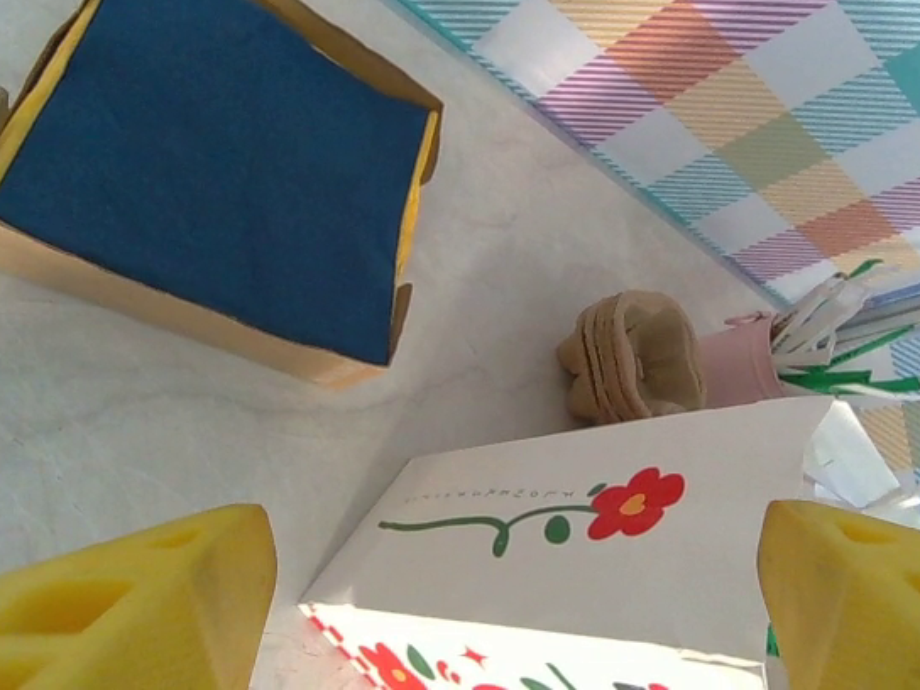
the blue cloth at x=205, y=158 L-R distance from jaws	16.5 cm left
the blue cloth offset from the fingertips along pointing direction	28.5 cm
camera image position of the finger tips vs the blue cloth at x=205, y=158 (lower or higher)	lower
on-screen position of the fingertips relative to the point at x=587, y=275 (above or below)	below
